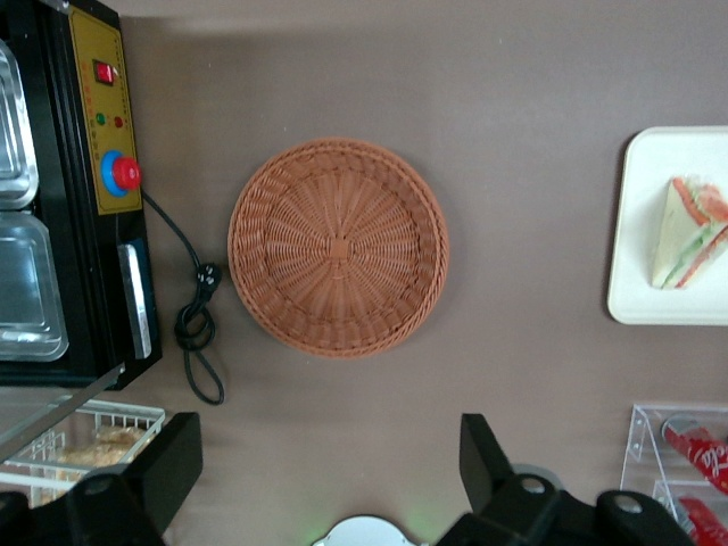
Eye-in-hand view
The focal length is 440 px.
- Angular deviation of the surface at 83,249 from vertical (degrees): 55°
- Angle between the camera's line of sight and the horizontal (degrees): 77°
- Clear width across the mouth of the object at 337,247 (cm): 27.4 centimetres
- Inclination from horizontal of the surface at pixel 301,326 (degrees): 50°
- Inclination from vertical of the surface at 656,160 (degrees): 89°
